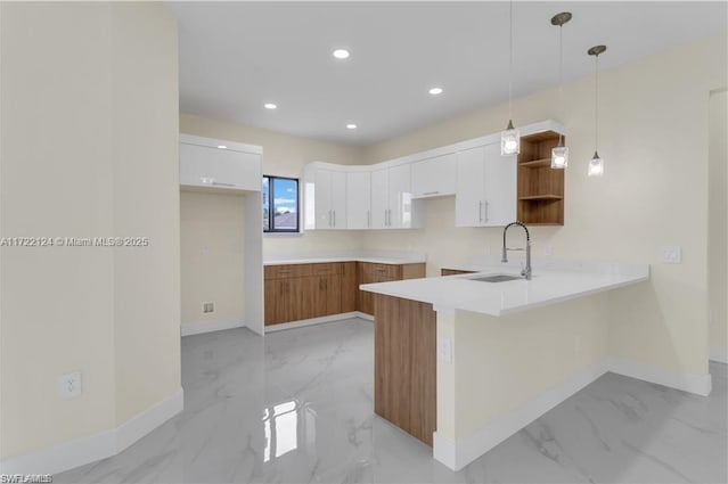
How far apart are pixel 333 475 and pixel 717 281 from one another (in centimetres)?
407

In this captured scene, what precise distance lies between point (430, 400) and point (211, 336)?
130 inches

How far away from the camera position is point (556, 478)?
1762mm

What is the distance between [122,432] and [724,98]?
5.63 meters

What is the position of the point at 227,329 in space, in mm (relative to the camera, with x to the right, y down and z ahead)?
(-1833, 1176, 4698)

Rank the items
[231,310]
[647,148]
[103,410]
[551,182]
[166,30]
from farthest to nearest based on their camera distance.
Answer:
[231,310] > [551,182] > [647,148] > [166,30] > [103,410]

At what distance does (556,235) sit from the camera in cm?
361

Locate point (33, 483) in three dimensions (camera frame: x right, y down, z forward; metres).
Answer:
(-1.64, 1.20, 1.73)

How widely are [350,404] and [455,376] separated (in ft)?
3.48

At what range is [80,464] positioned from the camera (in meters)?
1.87

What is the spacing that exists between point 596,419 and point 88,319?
319 centimetres

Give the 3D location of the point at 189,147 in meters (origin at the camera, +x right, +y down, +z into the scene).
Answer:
(-1.91, -1.03, 3.84)

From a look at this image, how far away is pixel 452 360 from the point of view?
1.85 m

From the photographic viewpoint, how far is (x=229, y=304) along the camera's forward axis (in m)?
4.77

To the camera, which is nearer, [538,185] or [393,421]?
[393,421]

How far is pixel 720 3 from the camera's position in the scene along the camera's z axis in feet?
7.69

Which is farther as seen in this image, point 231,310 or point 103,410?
point 231,310

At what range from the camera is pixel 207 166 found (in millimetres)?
3953

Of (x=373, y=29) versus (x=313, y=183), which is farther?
(x=313, y=183)

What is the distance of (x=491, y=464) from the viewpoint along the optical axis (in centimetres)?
188

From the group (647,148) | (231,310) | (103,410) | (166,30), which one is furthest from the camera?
(231,310)

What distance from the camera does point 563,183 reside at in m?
3.55

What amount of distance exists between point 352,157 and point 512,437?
4880 mm
